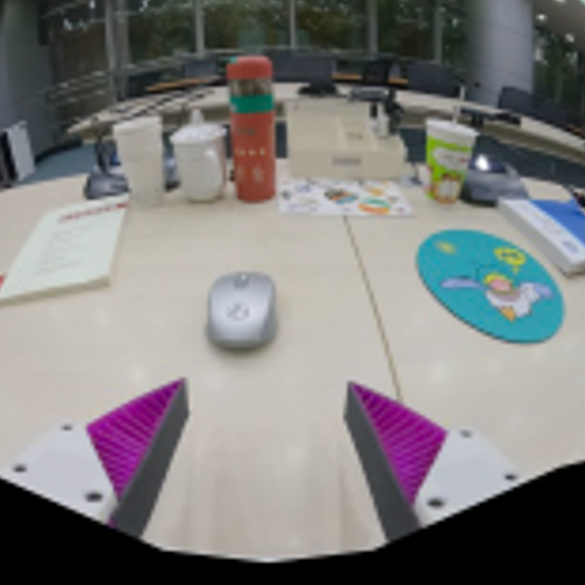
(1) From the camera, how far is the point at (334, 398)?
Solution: 24.6cm
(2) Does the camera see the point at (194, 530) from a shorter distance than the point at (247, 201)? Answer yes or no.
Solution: yes
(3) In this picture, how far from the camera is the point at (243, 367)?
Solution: 26.6cm
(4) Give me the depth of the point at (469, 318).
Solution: 30.4cm
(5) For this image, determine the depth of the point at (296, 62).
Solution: 225.7cm
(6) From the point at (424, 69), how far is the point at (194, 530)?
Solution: 358.7cm
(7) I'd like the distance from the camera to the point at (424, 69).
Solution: 251.7cm
